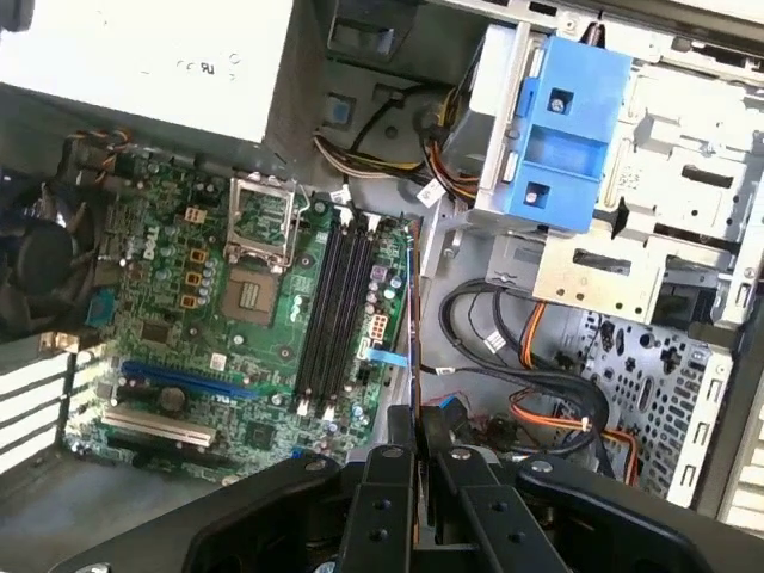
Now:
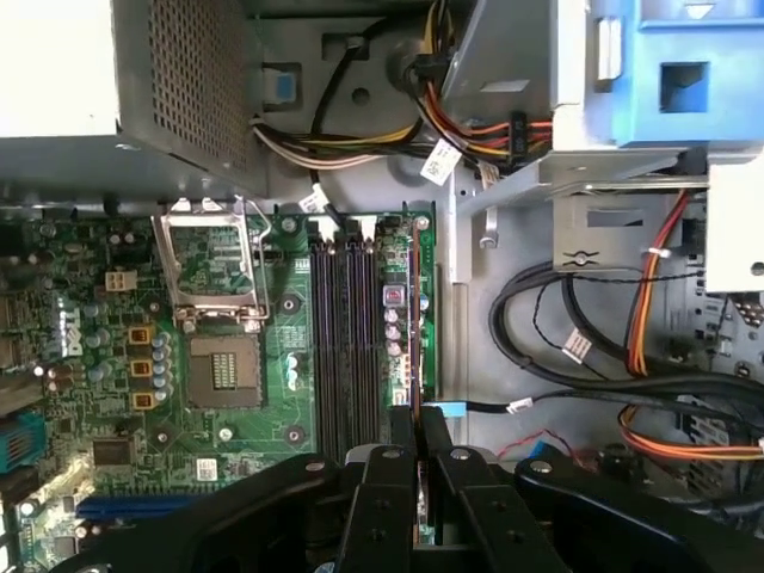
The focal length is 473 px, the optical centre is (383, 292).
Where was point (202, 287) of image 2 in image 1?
[248, 233]
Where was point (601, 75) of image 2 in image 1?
[504, 178]
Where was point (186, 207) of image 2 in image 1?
[257, 178]
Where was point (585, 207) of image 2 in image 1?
[515, 245]
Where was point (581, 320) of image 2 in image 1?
[500, 322]
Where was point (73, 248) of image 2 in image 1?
[167, 184]
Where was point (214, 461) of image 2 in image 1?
[224, 357]
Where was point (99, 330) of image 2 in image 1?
[170, 245]
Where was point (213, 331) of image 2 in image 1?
[248, 266]
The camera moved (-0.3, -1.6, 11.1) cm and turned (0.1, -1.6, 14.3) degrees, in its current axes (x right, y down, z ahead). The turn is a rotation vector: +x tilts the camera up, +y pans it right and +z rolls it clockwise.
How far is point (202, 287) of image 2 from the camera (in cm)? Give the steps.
Match in image 1: (248, 233)
Lens distortion: small
With the camera's turn undone = (248, 233) rotated by (-0.1, 1.6, -14.3) degrees = (252, 268)
Disparity in x = 252 - 202 = 50 px
Pixels from centre = 252 - 383 = -131 px
Depth = (focal length * move right - pixels from centre * move ahead) / disparity = (473 * (-0.3) - (-131) * 11.1) / 50 = (-141.9 - (-1454.1)) / 50 = 1312.2 / 50 = 26.2 cm
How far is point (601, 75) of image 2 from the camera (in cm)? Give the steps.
Match in image 1: (504, 178)
Lens distortion: small
With the camera's turn undone = (504, 178) rotated by (-0.1, 1.6, -14.3) degrees = (486, 150)
Disparity in x = 486 - 601 = -115 px
Pixels from centre = 486 - 383 = 103 px
Depth = (focal length * move right - pixels from centre * move ahead) / disparity = (473 * (-0.3) - 103 * 11.1) / (-115) = (-141.9 - 1143.3) / (-115) = -1285.2 / (-115) = 11.2 cm
